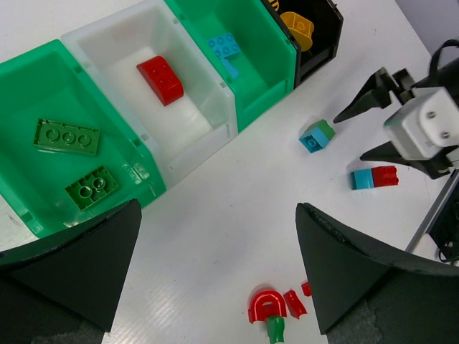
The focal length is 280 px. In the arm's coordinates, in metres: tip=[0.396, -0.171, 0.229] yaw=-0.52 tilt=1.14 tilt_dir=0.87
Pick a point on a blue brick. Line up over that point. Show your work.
Blue brick: pixel (224, 44)
Going straight down, the gripper lands at: (162, 223)
Error right in the picture: about 0.067 m
Error up in the picture: about 0.253 m
Picture right, in the arm's axes = (cos(yaw), sin(yaw)) = (cos(-0.52), sin(-0.52)) = (0.868, -0.497)
Picture up, in the arm's axes = (-sin(yaw), cos(yaw)) = (0.497, 0.868)
Move = error right * picture right + error up * picture up = 0.067 * (0.868, -0.497) + 0.253 * (0.497, 0.868) = (0.184, 0.186) m
Target = tip + move = (0.396, -0.171) + (0.184, 0.186) = (0.580, 0.015) m
Distance to move = sqrt(0.184^2 + 0.186^2) = 0.262 m
Lined up to begin with (within 0.02 m)? 0.262 >= 0.02, so no
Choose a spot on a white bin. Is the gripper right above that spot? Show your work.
White bin: pixel (183, 132)
Going straight down, the gripper lands at: (162, 223)
Error right in the picture: about 0.021 m
Error up in the picture: about 0.122 m
Picture right, in the arm's axes = (cos(yaw), sin(yaw)) = (cos(-0.52), sin(-0.52)) = (0.868, -0.497)
Picture up, in the arm's axes = (-sin(yaw), cos(yaw)) = (0.497, 0.868)
Move = error right * picture right + error up * picture up = 0.021 * (0.868, -0.497) + 0.122 * (0.497, 0.868) = (0.079, 0.095) m
Target = tip + move = (0.396, -0.171) + (0.079, 0.095) = (0.475, -0.076) m
Distance to move = sqrt(0.079^2 + 0.095^2) = 0.124 m
Lined up (within 0.02 m)? 0.124 >= 0.02, so no
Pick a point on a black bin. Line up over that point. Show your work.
Black bin: pixel (323, 12)
Going straight down, the gripper lands at: (162, 223)
Error right in the picture: about 0.218 m
Error up in the picture: about 0.326 m
Picture right, in the arm's axes = (cos(yaw), sin(yaw)) = (cos(-0.52), sin(-0.52)) = (0.868, -0.497)
Picture up, in the arm's axes = (-sin(yaw), cos(yaw)) = (0.497, 0.868)
Move = error right * picture right + error up * picture up = 0.218 * (0.868, -0.497) + 0.326 * (0.497, 0.868) = (0.351, 0.175) m
Target = tip + move = (0.396, -0.171) + (0.351, 0.175) = (0.747, 0.004) m
Distance to move = sqrt(0.351^2 + 0.175^2) = 0.392 m
Lined up to begin with (within 0.02 m)? 0.392 >= 0.02, so no
